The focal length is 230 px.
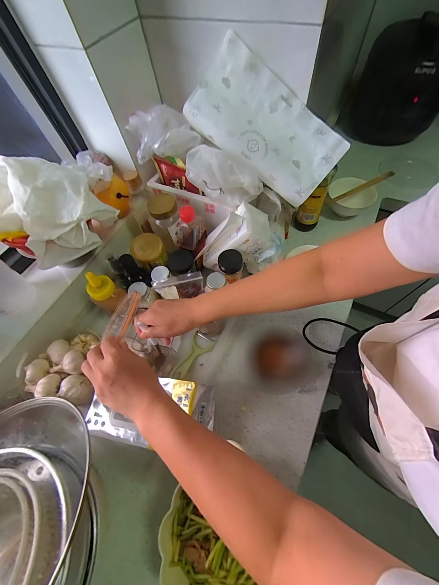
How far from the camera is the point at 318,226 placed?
693 mm

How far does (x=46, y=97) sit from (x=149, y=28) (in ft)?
0.82

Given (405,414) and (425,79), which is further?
(425,79)

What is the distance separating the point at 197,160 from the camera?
1.540 ft

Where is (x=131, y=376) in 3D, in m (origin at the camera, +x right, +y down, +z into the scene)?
(-0.114, 0.110, 0.303)

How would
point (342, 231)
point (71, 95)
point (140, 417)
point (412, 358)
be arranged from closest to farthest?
point (412, 358)
point (140, 417)
point (71, 95)
point (342, 231)

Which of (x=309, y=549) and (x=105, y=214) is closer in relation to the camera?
(x=309, y=549)

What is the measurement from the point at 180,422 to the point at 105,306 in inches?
13.87

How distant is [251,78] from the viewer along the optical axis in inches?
16.99

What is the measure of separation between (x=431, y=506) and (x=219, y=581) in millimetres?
312

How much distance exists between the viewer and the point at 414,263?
8.96 inches

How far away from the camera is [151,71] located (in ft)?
1.66

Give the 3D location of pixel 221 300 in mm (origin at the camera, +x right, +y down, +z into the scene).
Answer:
(3, 13, 364)

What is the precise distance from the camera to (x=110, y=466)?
451 millimetres

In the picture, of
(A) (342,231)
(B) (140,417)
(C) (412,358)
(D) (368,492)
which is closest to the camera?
(C) (412,358)

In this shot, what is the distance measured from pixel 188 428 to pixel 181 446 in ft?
0.06

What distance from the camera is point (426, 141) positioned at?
94.6 centimetres

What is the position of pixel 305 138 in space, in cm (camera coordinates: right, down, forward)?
(17.2, -30.7, 46.5)

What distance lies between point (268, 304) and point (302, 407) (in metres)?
0.27

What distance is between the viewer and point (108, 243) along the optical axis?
1.940ft

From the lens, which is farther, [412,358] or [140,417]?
[140,417]

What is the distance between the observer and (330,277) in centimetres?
30.6

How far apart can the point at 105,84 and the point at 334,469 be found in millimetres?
1412
